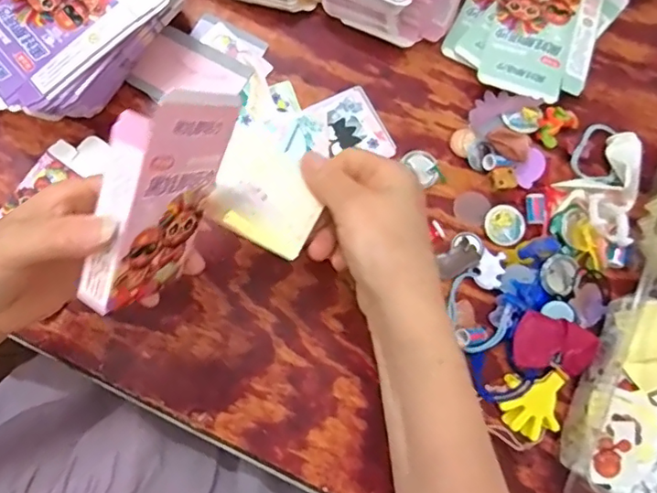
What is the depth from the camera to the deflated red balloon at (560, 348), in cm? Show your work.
Opposite edges: (512, 336), (593, 359)
Physical span across the view ≈ 6.0 cm
Span in the image = √((593 − 512)² + (359 − 336)²) = 84 px
Focal length ≈ 560 px
Depth = focal length × physical span / span in the image = 560 × 6.0 / 84 = 40.0 cm
